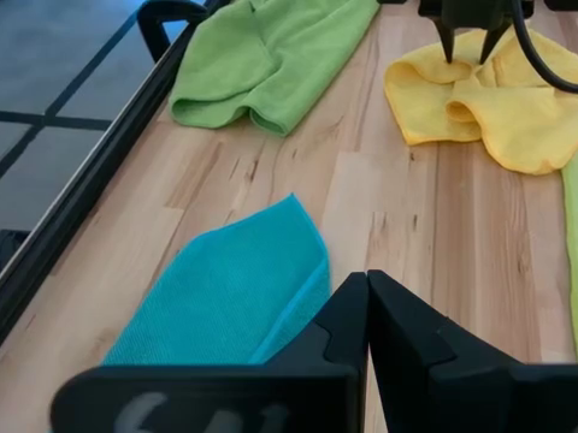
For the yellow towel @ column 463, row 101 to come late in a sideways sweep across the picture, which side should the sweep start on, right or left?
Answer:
left
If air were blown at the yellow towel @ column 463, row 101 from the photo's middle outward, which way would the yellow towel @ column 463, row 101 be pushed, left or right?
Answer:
right
